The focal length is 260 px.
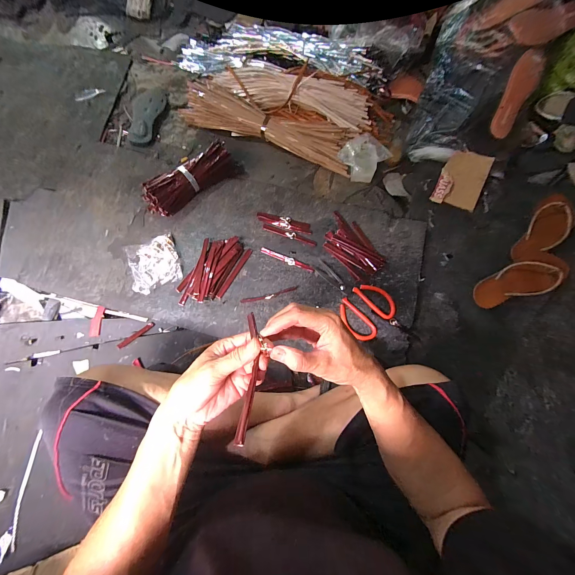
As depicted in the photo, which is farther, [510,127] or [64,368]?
[510,127]

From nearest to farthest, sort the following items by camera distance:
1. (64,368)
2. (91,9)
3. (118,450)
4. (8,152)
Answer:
(118,450), (64,368), (8,152), (91,9)

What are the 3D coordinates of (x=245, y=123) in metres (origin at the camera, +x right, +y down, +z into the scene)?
(-0.124, -0.482, 0.770)

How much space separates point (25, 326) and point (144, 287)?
286 millimetres

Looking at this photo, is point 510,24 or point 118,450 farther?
point 510,24

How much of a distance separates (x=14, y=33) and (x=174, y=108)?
0.647 metres

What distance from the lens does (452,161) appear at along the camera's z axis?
0.746m

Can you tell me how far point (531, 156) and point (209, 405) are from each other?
3.537ft

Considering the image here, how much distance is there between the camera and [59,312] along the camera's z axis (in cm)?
62.3

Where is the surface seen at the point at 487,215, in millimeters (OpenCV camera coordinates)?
(542, -195, 708)

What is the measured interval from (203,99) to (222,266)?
1.816 ft

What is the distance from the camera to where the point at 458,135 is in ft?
2.335

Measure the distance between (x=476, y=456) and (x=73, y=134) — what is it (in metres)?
1.329

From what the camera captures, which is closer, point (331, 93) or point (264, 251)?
point (264, 251)

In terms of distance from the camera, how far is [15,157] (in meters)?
0.703

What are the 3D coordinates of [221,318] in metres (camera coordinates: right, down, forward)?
(-0.155, 0.072, 0.609)

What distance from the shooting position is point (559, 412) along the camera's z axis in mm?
577

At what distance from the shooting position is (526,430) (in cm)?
56.6

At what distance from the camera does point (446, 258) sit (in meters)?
0.676

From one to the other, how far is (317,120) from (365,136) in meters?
0.166

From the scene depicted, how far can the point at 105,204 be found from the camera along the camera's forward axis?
2.209ft

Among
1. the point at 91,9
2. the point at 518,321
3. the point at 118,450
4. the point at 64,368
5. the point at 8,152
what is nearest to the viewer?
the point at 118,450

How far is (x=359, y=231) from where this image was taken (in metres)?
0.676
